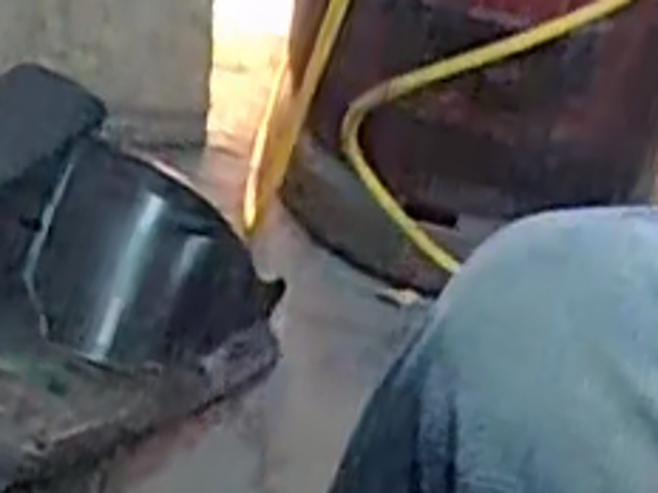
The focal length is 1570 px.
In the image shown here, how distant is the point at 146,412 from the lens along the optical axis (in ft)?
3.337

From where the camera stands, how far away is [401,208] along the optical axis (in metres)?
1.075

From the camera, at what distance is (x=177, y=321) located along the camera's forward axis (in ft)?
3.489

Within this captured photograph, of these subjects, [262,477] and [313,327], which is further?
[313,327]

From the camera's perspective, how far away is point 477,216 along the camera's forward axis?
1.133 m

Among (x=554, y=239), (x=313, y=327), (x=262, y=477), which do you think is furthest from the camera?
(x=313, y=327)

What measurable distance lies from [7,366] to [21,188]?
0.414 feet

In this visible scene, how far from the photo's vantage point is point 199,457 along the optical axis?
3.360 feet

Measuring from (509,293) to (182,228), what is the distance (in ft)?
2.273

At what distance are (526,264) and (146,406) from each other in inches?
24.95

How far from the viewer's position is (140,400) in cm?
102.1

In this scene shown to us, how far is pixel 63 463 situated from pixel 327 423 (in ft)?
0.709

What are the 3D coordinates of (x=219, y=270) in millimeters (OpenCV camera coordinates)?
(-75, 17, 1084)

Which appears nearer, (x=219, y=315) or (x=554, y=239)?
(x=554, y=239)

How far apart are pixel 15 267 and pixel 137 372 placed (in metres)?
0.106

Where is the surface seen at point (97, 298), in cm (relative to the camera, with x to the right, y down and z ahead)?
(-15.4, 3.5, 104.4)

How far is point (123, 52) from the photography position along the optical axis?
1273mm

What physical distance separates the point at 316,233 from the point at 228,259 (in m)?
0.121

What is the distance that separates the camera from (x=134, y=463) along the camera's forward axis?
0.990 m

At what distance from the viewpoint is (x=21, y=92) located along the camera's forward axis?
3.489ft

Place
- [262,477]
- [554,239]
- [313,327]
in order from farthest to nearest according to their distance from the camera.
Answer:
[313,327], [262,477], [554,239]

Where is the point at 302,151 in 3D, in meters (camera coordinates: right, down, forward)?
(-0.020, -0.070, 1.158)
